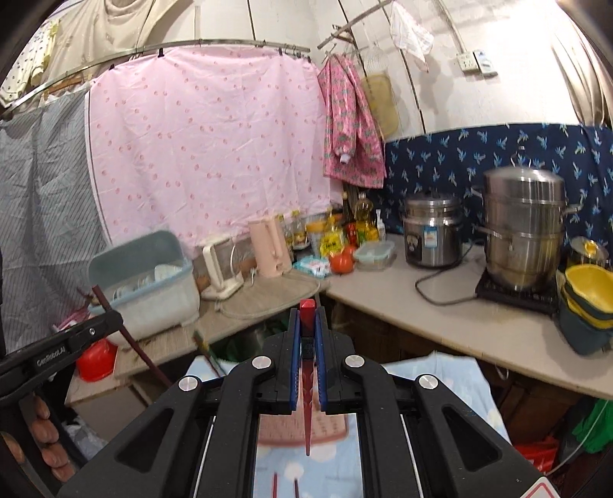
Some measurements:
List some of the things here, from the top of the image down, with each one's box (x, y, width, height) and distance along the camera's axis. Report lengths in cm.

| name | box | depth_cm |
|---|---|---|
| silver rice cooker | [403, 192, 61, 75] | 75.1 |
| cooking oil bottle | [354, 192, 19, 53] | 106.8 |
| cooking oil bottle | [292, 210, 15, 40] | 119.1 |
| pink electric kettle | [248, 217, 44, 61] | 96.2 |
| clear plastic container | [306, 220, 20, 38] | 111.1 |
| plastic dish rack box | [88, 231, 112, 118] | 75.5 |
| clear plastic container | [353, 241, 42, 29] | 90.9 |
| red tomato | [329, 252, 25, 22] | 94.9 |

